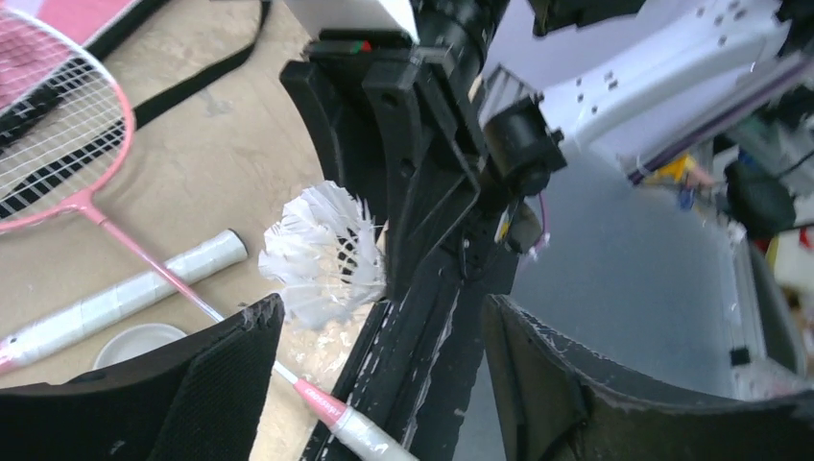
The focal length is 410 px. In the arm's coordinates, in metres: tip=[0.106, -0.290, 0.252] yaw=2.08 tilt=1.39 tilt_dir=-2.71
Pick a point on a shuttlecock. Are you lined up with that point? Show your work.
Shuttlecock: at (321, 256)
Where the gripper would land if lowered straight down: (286, 405)
Offset right in the image ~ -0.019 m, ignoring height (the point only appears right of the landing spot because of the viewpoint)
Offset up in the image ~ 0.040 m
Image right, in the arm's axes = (cos(yaw), sin(yaw)) = (cos(2.08), sin(2.08)) = (-0.487, 0.873)
Image up, in the arm's axes = (-sin(yaw), cos(yaw)) = (-0.873, -0.487)
Move = offset right * image right + offset up * image up = -0.019 * (-0.487, 0.873) + 0.040 * (-0.873, -0.487) = (-0.026, -0.036) m
New position = tip + move = (0.106, -0.290) + (-0.026, -0.036) = (0.080, -0.326) m
Length of the move = sqrt((-0.026)**2 + (-0.036)**2) = 0.044 m
Lined up (within 0.02 m)? 0.044 >= 0.02, so no
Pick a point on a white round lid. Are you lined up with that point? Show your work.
White round lid: at (142, 338)
Where the gripper would land if lowered straight down: (286, 405)
Offset right in the image ~ -0.116 m
Offset up in the image ~ 0.038 m
Image right, in the arm's axes = (cos(yaw), sin(yaw)) = (cos(2.08), sin(2.08)) = (-0.487, 0.873)
Image up, in the arm's axes = (-sin(yaw), cos(yaw)) = (-0.873, -0.487)
Move = offset right * image right + offset up * image up = -0.116 * (-0.487, 0.873) + 0.038 * (-0.873, -0.487) = (0.023, -0.120) m
New position = tip + move = (0.106, -0.290) + (0.023, -0.120) = (0.129, -0.410) m
Length of the move = sqrt(0.023**2 + (-0.120)**2) = 0.122 m
Lined up (within 0.02 m)? 0.122 >= 0.02, so no
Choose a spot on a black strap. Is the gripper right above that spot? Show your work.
Black strap: at (29, 191)
Where the gripper would land if lowered straight down: (286, 405)
Offset right in the image ~ -0.223 m
Offset up in the image ~ 0.137 m
Image right, in the arm's axes = (cos(yaw), sin(yaw)) = (cos(2.08), sin(2.08)) = (-0.487, 0.873)
Image up, in the arm's axes = (-sin(yaw), cos(yaw)) = (-0.873, -0.487)
Move = offset right * image right + offset up * image up = -0.223 * (-0.487, 0.873) + 0.137 * (-0.873, -0.487) = (-0.011, -0.261) m
New position = tip + move = (0.106, -0.290) + (-0.011, -0.261) = (0.095, -0.551) m
Length of the move = sqrt((-0.011)**2 + (-0.261)**2) = 0.261 m
Lined up (within 0.02 m)? 0.261 >= 0.02, so no
